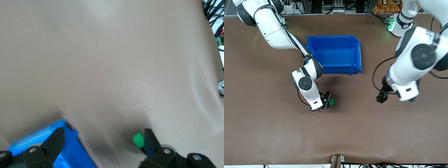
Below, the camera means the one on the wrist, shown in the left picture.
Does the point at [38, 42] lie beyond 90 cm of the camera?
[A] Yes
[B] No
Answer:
[B]
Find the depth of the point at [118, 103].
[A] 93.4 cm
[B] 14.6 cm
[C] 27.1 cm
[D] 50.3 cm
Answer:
[D]
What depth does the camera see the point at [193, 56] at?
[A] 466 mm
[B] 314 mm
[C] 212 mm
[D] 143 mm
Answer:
[A]
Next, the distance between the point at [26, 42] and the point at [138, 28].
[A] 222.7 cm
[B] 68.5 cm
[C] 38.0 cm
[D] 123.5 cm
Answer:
[C]
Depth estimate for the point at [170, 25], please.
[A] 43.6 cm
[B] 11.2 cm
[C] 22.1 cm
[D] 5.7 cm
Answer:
[A]
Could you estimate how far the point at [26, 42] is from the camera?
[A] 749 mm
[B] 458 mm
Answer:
[B]
